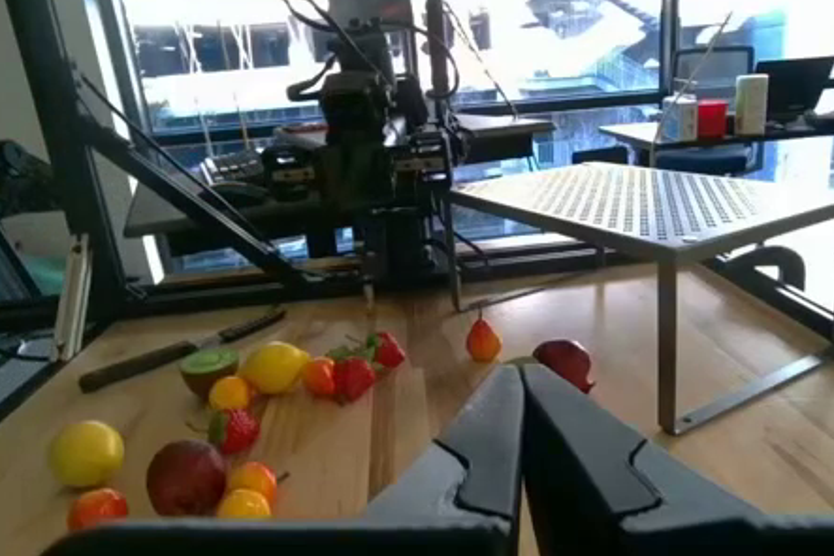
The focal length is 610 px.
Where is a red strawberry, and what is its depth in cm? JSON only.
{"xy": [234, 432], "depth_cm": 43.4}
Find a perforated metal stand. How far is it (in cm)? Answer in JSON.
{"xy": [673, 217], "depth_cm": 44.6}
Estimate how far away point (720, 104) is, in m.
2.28
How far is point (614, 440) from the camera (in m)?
0.07
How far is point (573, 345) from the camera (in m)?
0.47
